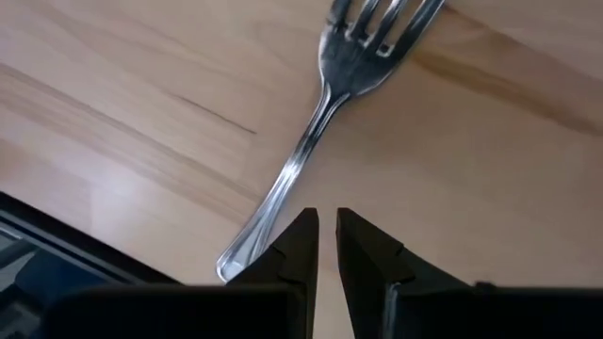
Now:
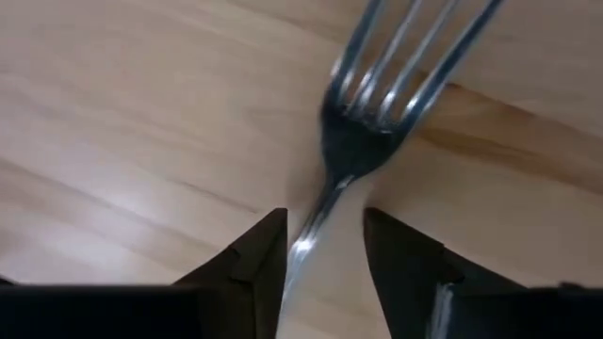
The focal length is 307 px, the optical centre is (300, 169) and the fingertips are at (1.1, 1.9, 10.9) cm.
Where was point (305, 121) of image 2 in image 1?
[309, 40]
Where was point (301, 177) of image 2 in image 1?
[299, 98]
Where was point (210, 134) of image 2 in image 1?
[216, 49]
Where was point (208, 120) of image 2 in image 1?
[216, 34]
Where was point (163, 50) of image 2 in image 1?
out of view
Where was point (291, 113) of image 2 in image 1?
[296, 30]
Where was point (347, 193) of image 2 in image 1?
[340, 116]
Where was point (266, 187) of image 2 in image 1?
[264, 107]
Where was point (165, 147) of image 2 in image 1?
[170, 60]
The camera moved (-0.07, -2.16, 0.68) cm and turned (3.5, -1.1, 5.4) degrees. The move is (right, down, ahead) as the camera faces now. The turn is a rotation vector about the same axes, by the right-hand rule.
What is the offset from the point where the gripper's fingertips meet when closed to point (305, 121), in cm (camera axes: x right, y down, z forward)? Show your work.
Same point in image 1: (309, 40)
Lens distortion: small
Corrected for the turn = (309, 40) rotated by (-3.5, 1.1, -5.4) degrees = (304, 61)
Disparity in y = 61 − 121 = -60 px
Pixels from centre = 61 − 169 = -108 px
Depth = (focal length × move down − pixels from centre × move ahead) / disparity = (307 × (-2.16) − (-108) × 0.68) / (-60) = (-663.12 − (-73.44)) / (-60) = -589.68 / (-60) = 9.8 cm
Right of the camera = (x − centre x) × depth / focal length = (305 − 300) × 9.8 / 307 = 0.2 cm
Down from the camera = (y − centre y) × depth / focal length = (121 − 169) × 9.8 / 307 = -1.5 cm
From the fingertips = (right, down, depth) − fingertips = (0.2, -1.5, 9.8) − (1.1, 1.9, 10.9) = (-0.9, -3.4, -1.1) cm
Is that point where the fingertips would close? no
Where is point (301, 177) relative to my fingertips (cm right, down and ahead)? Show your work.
Same point in image 1: (299, 98)
Lens distortion: small
Corrected for the turn = (299, 98) rotated by (-3.5, 1.1, -5.4) degrees = (299, 118)
Disparity in y = 118 − 177 = -59 px
Pixels from centre = 118 − 169 = -51 px
Depth = (focal length × move down − pixels from centre × move ahead) / disparity = (307 × (-2.16) − (-51) × 0.68) / (-59) = (-663.12 − (-34.68)) / (-59) = -628.44 / (-59) = 10.7 cm
Right of the camera = (x − centre x) × depth / focal length = (301 − 300) × 10.7 / 307 = 0.0 cm
Down from the camera = (y − centre y) × depth / focal length = (177 − 169) × 10.7 / 307 = 0.3 cm
From the fingertips = (right, down, depth) − fingertips = (0.0, 0.3, 10.7) − (1.1, 1.9, 10.9) = (-1.1, -1.6, -0.2) cm
Is that point where the fingertips would close? maybe
